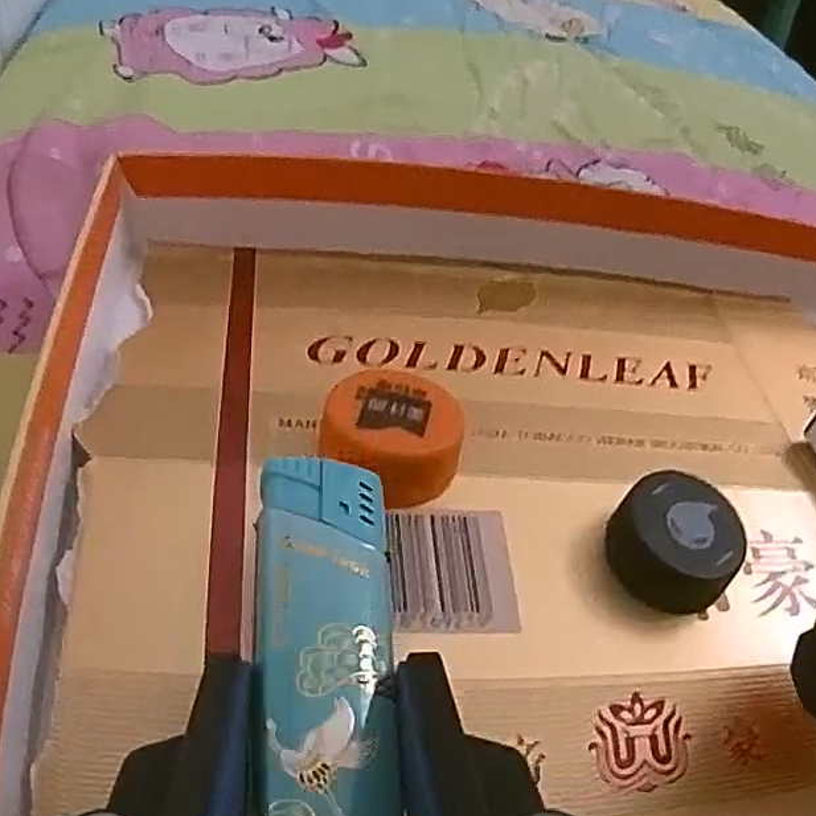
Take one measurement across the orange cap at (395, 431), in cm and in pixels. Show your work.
Real size ~ 3.1 cm
Edge pixels: (336, 385), (453, 476)
Size in pixels = sqrt((453 - 336)**2 + (476 - 385)**2) = 148 px
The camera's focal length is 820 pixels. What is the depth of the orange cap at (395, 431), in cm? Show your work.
Distance = focal length * real size / size in pixels = 820 * 3.1 / 148 = 17.2 cm
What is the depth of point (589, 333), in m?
0.217
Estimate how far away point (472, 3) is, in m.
0.414
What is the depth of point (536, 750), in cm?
13.7
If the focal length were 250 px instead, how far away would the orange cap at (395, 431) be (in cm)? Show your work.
Distance = focal length * real size / size in pixels = 250 * 3.1 / 148 = 5.2 cm
